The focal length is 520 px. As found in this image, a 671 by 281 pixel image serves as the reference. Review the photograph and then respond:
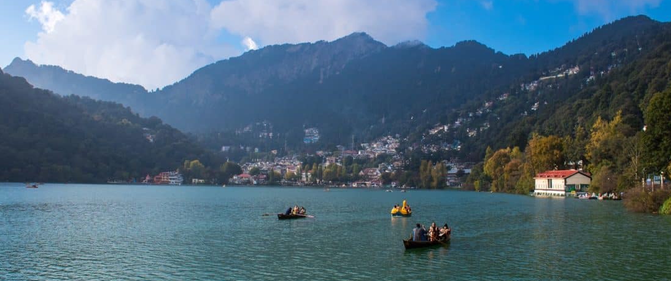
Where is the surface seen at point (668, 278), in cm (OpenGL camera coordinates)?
(1256, -523, -1923)

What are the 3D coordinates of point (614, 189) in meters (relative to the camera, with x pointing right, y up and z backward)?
(41.18, -7.28, -75.16)

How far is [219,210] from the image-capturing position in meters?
57.2

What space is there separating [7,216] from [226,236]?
23.6m

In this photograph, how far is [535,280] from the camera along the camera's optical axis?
63.9ft

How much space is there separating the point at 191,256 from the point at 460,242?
1490 centimetres

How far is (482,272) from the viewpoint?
832 inches

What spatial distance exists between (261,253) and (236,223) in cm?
1661

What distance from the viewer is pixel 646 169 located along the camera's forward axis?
56421mm

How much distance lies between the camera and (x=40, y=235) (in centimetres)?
3272

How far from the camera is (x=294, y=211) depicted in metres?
46.0

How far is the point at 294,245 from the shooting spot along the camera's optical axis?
94.5ft

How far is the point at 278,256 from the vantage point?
25.1m

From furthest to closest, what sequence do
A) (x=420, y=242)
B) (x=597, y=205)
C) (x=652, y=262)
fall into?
(x=597, y=205)
(x=420, y=242)
(x=652, y=262)

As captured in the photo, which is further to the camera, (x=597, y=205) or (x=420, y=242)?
(x=597, y=205)

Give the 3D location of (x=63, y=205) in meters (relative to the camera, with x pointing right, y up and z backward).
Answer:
(-30.34, -7.28, -59.38)

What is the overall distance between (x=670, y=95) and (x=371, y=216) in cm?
3273

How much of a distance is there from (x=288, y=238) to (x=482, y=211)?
30.1 m

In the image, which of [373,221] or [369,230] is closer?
[369,230]

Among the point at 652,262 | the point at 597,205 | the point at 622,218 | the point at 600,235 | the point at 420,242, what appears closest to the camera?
the point at 652,262

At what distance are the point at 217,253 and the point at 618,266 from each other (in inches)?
728

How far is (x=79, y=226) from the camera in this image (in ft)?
126

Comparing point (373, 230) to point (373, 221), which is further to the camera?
point (373, 221)
